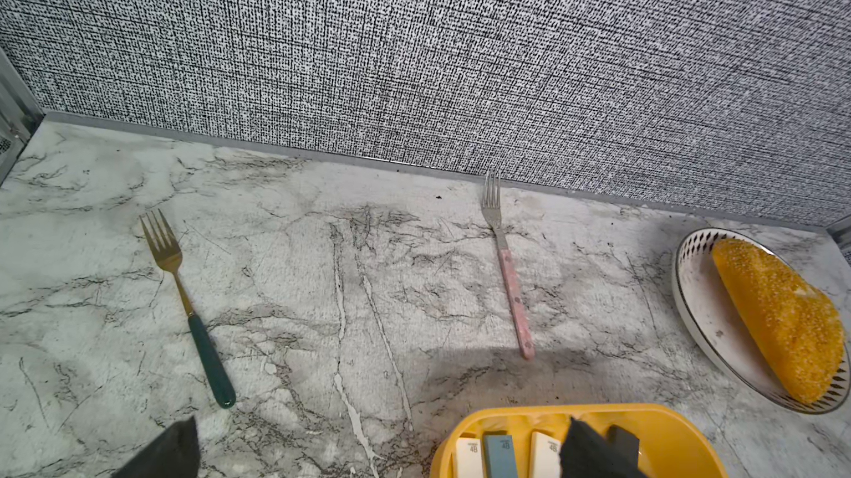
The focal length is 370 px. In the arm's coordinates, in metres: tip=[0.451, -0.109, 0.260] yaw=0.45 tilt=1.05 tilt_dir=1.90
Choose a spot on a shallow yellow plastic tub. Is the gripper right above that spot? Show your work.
Shallow yellow plastic tub: pixel (679, 462)
Going straight down, the gripper lands at: (309, 466)
Gap right in the image ≈ 0.308 m
Gap up in the image ≈ 0.001 m
Image right, in the arm's axes = (cos(yaw), sin(yaw)) = (cos(0.45), sin(0.45)) = (0.900, 0.435)
Image up, in the arm's axes = (-sin(yaw), cos(yaw)) = (-0.435, 0.900)
Move = gap right * image right + gap up * image up = 0.308 * (0.900, 0.435) + 0.001 * (-0.435, 0.900) = (0.277, 0.135) m
Goal = tip + move = (0.451, -0.109) + (0.277, 0.135) = (0.728, 0.026) m
Length of the move = sqrt(0.277^2 + 0.135^2) = 0.308 m
Lined up (within 0.02 m)? 0.308 >= 0.02, so no
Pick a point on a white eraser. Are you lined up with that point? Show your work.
White eraser: pixel (543, 444)
Going straight down, the gripper lands at: (309, 466)
Gap right in the image ≈ 0.034 m
Gap up in the image ≈ -0.002 m
Image right, in the arm's axes = (cos(yaw), sin(yaw)) = (cos(0.45), sin(0.45)) = (0.900, 0.435)
Image up, in the arm's axes = (-sin(yaw), cos(yaw)) = (-0.435, 0.900)
Move = gap right * image right + gap up * image up = 0.034 * (0.900, 0.435) + (-0.002) * (-0.435, 0.900) = (0.031, 0.013) m
Goal = tip + move = (0.451, -0.109) + (0.031, 0.013) = (0.482, -0.096) m
Length of the move = sqrt(0.031^2 + 0.013^2) = 0.034 m
Lined up (within 0.02 m)? 0.034 >= 0.02, so no
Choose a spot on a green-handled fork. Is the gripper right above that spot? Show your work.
Green-handled fork: pixel (162, 241)
Going straight down, the gripper lands at: (309, 466)
Gap right in the image ≈ -0.158 m
Gap up in the image ≈ 0.176 m
Image right, in the arm's axes = (cos(yaw), sin(yaw)) = (cos(0.45), sin(0.45)) = (0.900, 0.435)
Image up, in the arm's axes = (-sin(yaw), cos(yaw)) = (-0.435, 0.900)
Move = gap right * image right + gap up * image up = -0.158 * (0.900, 0.435) + 0.176 * (-0.435, 0.900) = (-0.219, 0.090) m
Goal = tip + move = (0.451, -0.109) + (-0.219, 0.090) = (0.232, -0.019) m
Length of the move = sqrt((-0.219)^2 + 0.090^2) = 0.237 m
Lined up (within 0.02 m)? 0.237 >= 0.02, so no
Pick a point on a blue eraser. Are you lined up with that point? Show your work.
Blue eraser: pixel (502, 472)
Going straight down, the gripper lands at: (309, 466)
Gap right in the image ≈ 0.156 m
Gap up in the image ≈ -0.004 m
Image right, in the arm's axes = (cos(yaw), sin(yaw)) = (cos(0.45), sin(0.45)) = (0.900, 0.435)
Image up, in the arm's axes = (-sin(yaw), cos(yaw)) = (-0.435, 0.900)
Move = gap right * image right + gap up * image up = 0.156 * (0.900, 0.435) + (-0.004) * (-0.435, 0.900) = (0.142, 0.064) m
Goal = tip + move = (0.451, -0.109) + (0.142, 0.064) = (0.593, -0.045) m
Length of the move = sqrt(0.142^2 + 0.064^2) = 0.156 m
Lined up (within 0.02 m)? 0.156 >= 0.02, so no
